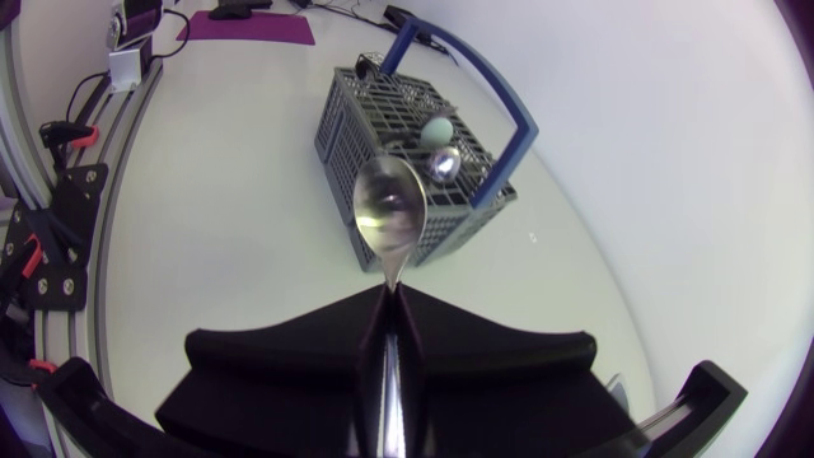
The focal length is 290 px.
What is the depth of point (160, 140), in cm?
28.1
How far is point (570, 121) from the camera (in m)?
0.632
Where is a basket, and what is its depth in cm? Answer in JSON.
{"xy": [379, 106], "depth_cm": 28.9}
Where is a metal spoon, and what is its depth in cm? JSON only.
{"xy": [388, 190], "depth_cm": 10.8}
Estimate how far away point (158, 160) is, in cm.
26.4
